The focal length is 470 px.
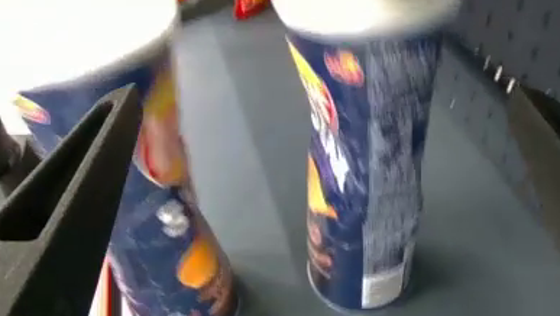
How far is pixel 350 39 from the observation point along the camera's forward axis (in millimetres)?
157

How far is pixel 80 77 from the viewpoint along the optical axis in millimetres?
148

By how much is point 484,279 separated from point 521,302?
24 mm

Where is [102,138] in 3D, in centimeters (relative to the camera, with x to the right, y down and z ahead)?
(-3.8, -0.4, 10.2)

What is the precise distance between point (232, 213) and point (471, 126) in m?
0.207

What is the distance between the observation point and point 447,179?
368mm

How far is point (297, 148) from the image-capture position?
403 mm

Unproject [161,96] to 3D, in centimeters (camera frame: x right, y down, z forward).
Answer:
(-4.3, -2.3, 17.2)

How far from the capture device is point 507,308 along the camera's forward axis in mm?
295

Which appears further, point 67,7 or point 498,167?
point 498,167

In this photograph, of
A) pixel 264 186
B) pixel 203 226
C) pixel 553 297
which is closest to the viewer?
pixel 203 226

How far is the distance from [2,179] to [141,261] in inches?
18.91

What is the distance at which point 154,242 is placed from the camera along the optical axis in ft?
0.662

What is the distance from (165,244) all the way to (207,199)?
17.1cm

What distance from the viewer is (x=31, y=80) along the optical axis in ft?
0.481

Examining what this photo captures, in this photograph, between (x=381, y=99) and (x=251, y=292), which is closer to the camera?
(x=381, y=99)

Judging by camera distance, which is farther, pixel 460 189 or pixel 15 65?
pixel 460 189

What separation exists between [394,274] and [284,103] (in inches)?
8.52

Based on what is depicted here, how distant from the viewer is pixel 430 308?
299 millimetres

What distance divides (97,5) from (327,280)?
0.197 meters

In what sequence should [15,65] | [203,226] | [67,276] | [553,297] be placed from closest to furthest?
[67,276], [15,65], [203,226], [553,297]

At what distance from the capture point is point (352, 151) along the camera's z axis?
0.200m

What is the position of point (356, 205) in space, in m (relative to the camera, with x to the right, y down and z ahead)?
(0.036, 0.022, 0.226)
